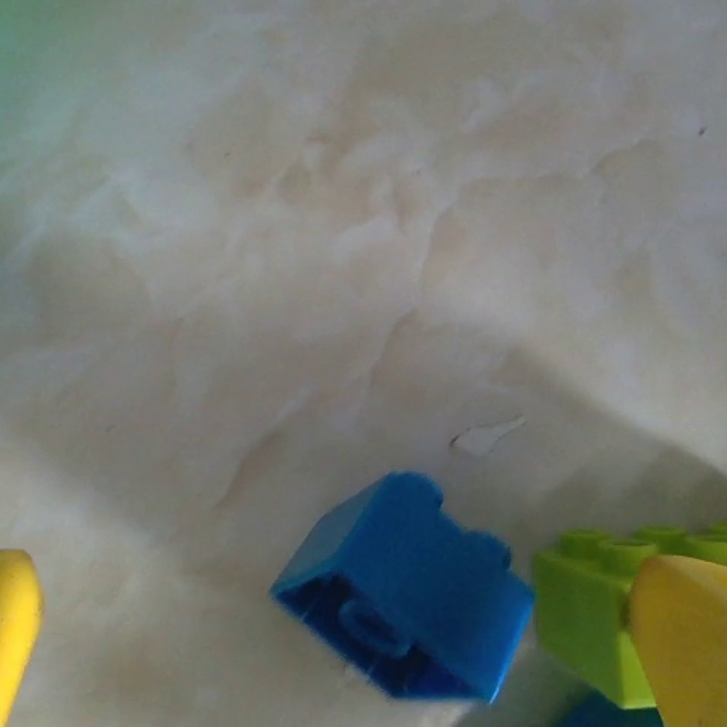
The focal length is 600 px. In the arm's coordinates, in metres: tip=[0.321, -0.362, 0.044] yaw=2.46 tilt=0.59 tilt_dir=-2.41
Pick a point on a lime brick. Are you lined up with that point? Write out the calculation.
Lime brick: at (600, 585)
Going straight down, the gripper lands at: (335, 585)
Error right in the picture ≈ 0.045 m
Error up in the picture ≈ -0.002 m
Picture right, in the arm's axes = (cos(yaw), sin(yaw)) = (cos(2.46), sin(2.46)) = (-0.777, 0.630)
Picture up, in the arm's axes = (-sin(yaw), cos(yaw)) = (-0.630, -0.777)
Move = error right × picture right + error up × picture up = 0.045 × (-0.777, 0.630) + (-0.002) × (-0.630, -0.777) = (-0.034, 0.030) m
New position = tip + move = (0.321, -0.362) + (-0.034, 0.030) = (0.287, -0.332) m
Distance to move = √((-0.034)² + 0.030²) = 0.045 m
Lined up (within 0.02 m)? 0.045 ≥ 0.02, so no
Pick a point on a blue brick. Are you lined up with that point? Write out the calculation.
Blue brick: at (402, 591)
Going straight down, the gripper lands at: (335, 585)
Error right in the picture ≈ 0.009 m
Error up in the picture ≈ 0.001 m
Picture right, in the arm's axes = (cos(yaw), sin(yaw)) = (cos(2.46), sin(2.46)) = (-0.777, 0.630)
Picture up, in the arm's axes = (-sin(yaw), cos(yaw)) = (-0.630, -0.777)
Move = error right × picture right + error up × picture up = 0.009 × (-0.777, 0.630) + 0.001 × (-0.630, -0.777) = (-0.008, 0.005) m
New position = tip + move = (0.321, -0.362) + (-0.008, 0.005) = (0.313, -0.357) m
Distance to move = √((-0.008)² + 0.005²) = 0.009 m
Lined up (within 0.02 m)? 0.009 < 0.02, so yes
